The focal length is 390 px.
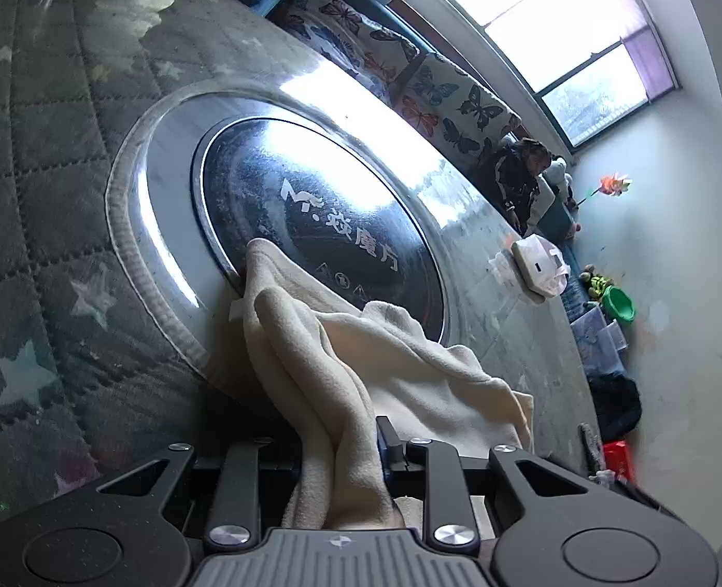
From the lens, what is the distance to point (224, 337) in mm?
165

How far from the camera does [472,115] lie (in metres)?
1.732

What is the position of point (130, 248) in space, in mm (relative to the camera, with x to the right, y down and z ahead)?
(-102, -22, 149)

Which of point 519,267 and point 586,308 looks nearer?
point 519,267

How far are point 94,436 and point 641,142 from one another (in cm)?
346.1

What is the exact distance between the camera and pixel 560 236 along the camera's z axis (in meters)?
2.419

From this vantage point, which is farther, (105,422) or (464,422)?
(464,422)

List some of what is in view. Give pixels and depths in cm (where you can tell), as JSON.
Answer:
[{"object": "cream fleece garment", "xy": [392, 361], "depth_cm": 19.8}, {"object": "cream cloth", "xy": [340, 361]}, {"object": "grey star-quilted table cover", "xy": [18, 184]}, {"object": "round black glass hob", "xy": [320, 210]}]

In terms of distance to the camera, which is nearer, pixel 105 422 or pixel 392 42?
pixel 105 422

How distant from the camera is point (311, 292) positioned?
0.659 ft

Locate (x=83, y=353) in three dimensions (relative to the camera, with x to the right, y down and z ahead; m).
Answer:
(-0.102, 0.020, 0.114)

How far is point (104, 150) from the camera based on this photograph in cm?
16.1

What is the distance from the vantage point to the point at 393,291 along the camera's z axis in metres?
0.287

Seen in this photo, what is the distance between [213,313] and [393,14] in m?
1.882

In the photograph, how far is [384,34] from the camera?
1.433 metres

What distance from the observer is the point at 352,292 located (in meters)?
0.251

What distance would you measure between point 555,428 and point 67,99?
0.550m

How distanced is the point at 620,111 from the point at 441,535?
3665 mm
